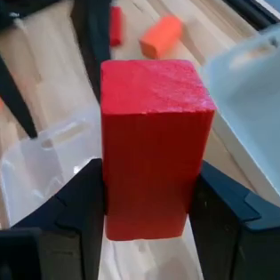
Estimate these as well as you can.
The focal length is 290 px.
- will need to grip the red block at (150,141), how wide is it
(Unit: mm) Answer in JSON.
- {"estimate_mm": 29}
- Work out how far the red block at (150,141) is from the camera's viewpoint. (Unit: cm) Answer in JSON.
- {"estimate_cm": 7.8}
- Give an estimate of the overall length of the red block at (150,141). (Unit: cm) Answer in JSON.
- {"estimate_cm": 6.4}
